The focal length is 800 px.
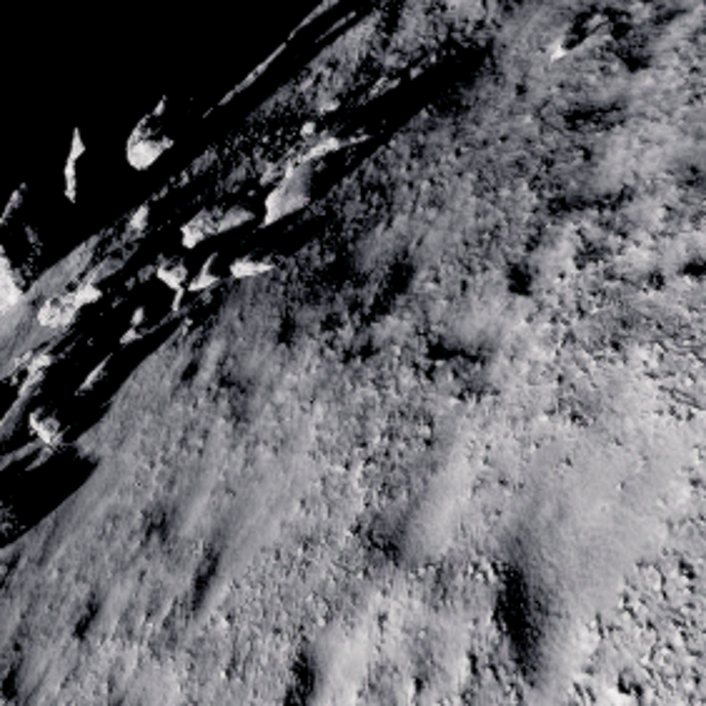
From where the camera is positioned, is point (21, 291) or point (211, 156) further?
point (21, 291)

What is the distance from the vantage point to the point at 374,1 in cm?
2177

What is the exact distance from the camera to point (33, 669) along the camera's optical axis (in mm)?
9063

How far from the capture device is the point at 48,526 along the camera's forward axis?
1162cm

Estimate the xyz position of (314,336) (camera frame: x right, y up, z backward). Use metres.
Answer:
(-0.47, 0.25, -10.47)

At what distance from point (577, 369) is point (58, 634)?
6.53 metres

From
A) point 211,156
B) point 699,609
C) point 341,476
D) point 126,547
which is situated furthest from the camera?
point 211,156

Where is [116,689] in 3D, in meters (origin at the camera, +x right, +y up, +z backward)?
(-2.07, -2.97, -7.64)

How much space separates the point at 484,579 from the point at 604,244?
11.3 feet

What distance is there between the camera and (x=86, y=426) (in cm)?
1356

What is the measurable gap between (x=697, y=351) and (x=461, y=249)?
14.7ft

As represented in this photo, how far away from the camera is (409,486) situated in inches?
260

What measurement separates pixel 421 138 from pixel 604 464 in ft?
30.9

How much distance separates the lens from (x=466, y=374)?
23.7ft

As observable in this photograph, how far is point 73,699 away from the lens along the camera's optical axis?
8.11 metres

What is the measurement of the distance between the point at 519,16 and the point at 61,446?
11.3 metres

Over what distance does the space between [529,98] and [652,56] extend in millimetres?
2156

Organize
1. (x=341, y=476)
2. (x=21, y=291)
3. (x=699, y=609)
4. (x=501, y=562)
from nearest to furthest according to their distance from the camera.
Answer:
(x=699, y=609), (x=501, y=562), (x=341, y=476), (x=21, y=291)

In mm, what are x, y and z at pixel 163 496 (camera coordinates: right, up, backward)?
(-2213, -1668, -9968)

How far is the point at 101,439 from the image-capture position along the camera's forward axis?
41.7 feet

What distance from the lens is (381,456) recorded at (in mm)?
7243

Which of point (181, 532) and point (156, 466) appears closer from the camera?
point (181, 532)

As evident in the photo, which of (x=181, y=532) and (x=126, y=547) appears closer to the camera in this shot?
(x=181, y=532)
